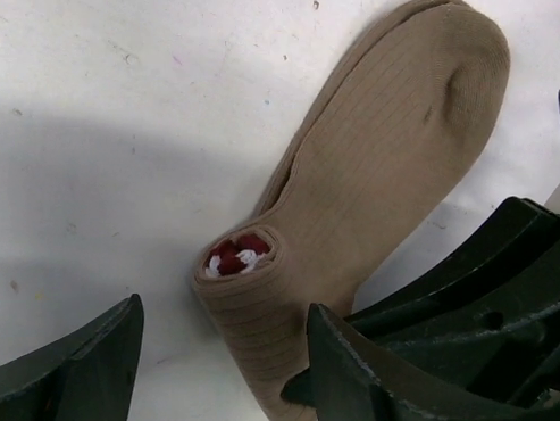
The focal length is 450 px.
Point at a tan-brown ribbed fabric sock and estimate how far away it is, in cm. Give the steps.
Pixel: (401, 118)
Edges: (240, 366), (465, 3)
Apparent span = √((465 − 240)² + (366 − 3)²) = 427 px
Physical span ≈ 17.1 cm
Depth = focal length × physical span / apparent span = 450 × 17.1 / 427 = 18.0 cm
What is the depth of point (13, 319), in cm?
13.8
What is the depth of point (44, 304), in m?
0.142
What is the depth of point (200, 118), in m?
0.152
